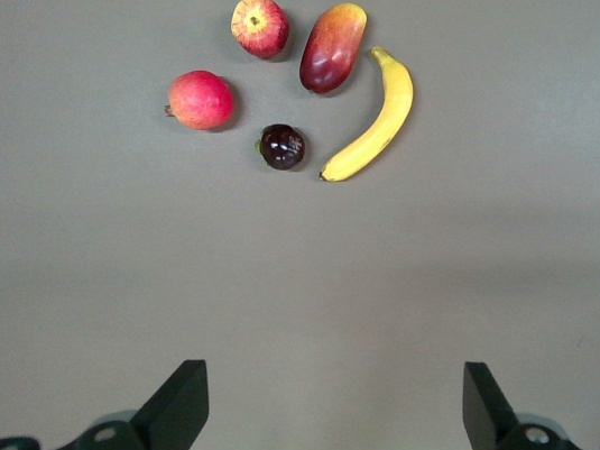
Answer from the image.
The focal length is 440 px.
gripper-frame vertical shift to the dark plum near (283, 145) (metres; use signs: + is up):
0.124
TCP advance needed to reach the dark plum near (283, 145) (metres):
0.411
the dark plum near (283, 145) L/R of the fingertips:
left
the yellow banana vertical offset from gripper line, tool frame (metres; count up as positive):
0.107
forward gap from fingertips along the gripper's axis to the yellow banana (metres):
0.425
